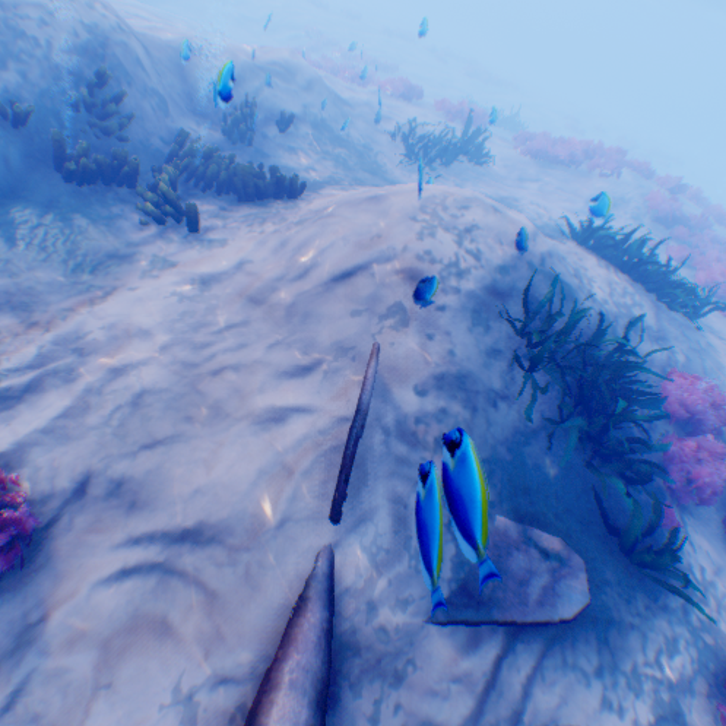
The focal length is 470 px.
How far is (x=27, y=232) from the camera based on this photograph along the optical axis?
22.0 feet

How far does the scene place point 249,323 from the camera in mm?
6008

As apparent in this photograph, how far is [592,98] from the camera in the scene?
66.2 m

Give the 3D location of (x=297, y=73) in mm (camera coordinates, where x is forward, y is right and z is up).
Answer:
(12962, -1870, 8134)

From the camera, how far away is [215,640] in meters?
3.96

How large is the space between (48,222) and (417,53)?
41.4 m

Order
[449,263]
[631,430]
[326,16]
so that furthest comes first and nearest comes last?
[326,16], [631,430], [449,263]

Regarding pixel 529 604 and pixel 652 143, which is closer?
pixel 529 604

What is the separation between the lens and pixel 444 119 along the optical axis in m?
19.8

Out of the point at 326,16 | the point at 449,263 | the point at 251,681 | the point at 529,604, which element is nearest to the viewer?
the point at 251,681

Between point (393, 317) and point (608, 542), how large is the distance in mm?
3749

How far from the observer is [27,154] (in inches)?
291

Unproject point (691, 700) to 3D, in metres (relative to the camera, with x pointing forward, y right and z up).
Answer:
(5.16, 3.48, -3.58)

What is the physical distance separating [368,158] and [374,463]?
10.9 m

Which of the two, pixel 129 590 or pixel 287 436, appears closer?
pixel 129 590

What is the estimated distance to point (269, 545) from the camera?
4379 mm

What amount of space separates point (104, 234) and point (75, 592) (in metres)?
5.35

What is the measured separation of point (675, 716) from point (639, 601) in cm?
106

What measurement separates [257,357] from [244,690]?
3.28 m

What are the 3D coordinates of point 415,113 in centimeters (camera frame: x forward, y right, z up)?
(1829, 202, 981)

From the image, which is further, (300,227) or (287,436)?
(300,227)

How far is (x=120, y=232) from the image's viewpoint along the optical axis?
7294 millimetres

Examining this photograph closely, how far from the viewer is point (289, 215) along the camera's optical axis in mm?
7863
